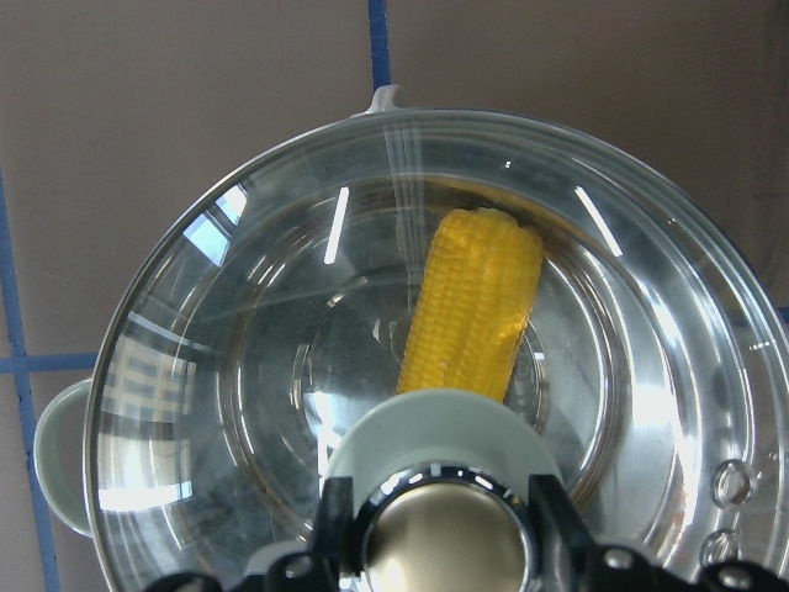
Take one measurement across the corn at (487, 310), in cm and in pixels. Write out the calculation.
Physical size ≈ 4.8 cm
Endpoints: (421, 294), (526, 320)
Size in the image = √((526 − 421)² + (320 − 294)²) = 108 px
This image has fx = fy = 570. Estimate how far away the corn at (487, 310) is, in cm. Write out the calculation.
Depth = focal length × physical size / size in the image = 570 × 4.8 / 108 = 25.3 cm
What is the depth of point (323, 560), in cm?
11.3
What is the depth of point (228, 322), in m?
0.238
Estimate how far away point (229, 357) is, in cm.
24.7
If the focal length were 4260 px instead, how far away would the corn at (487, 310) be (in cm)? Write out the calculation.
Depth = focal length × physical size / size in the image = 4260 × 4.8 / 108 = 189.3 cm
